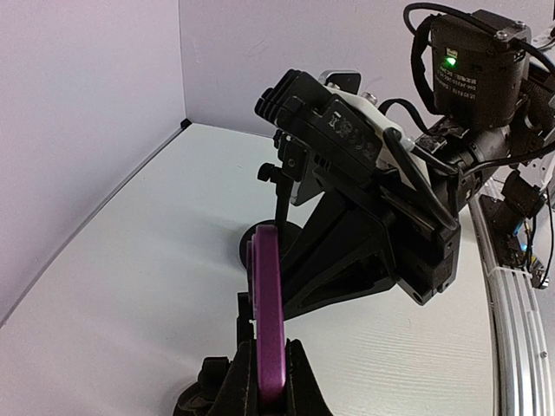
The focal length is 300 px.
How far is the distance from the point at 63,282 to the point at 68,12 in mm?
425

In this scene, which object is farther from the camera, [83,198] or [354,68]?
[354,68]

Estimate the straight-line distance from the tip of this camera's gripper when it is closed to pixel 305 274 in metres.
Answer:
0.071

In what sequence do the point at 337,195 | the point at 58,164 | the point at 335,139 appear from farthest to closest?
the point at 58,164
the point at 337,195
the point at 335,139

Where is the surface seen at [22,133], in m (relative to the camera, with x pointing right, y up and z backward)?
(-0.363, 0.101, -0.321)

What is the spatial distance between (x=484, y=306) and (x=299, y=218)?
35.5cm

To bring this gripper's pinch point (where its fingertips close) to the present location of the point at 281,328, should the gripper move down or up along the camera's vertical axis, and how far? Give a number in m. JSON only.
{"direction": "up", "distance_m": 0.018}

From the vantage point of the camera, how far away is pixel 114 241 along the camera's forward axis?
0.446 meters

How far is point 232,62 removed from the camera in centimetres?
63.9

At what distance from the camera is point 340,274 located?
177mm

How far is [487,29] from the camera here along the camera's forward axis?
0.108 metres

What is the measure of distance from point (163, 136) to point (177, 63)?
18.8 centimetres

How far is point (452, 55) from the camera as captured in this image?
12.2 cm

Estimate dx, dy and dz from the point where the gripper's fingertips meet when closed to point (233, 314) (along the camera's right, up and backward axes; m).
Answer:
(-0.047, -0.094, -0.276)

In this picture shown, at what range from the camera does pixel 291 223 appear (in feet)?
1.564

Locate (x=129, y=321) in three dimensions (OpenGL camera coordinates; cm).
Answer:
(-18.8, -16.0, -34.7)

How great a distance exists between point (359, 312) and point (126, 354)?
1.033 ft

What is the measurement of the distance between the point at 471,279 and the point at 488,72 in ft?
1.414

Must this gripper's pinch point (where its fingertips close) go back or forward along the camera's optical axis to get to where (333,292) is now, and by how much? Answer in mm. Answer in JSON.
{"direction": "forward", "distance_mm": 81}

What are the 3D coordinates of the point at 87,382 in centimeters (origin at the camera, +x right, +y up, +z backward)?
(-22.7, -22.4, -27.3)

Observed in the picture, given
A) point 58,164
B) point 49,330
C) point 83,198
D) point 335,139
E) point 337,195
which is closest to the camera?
point 335,139

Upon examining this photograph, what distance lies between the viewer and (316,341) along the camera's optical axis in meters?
0.344

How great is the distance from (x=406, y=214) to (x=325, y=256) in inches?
1.90

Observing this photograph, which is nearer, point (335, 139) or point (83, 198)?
point (335, 139)

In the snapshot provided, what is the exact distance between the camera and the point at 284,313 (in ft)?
0.548

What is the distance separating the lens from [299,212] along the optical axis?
20.26 inches
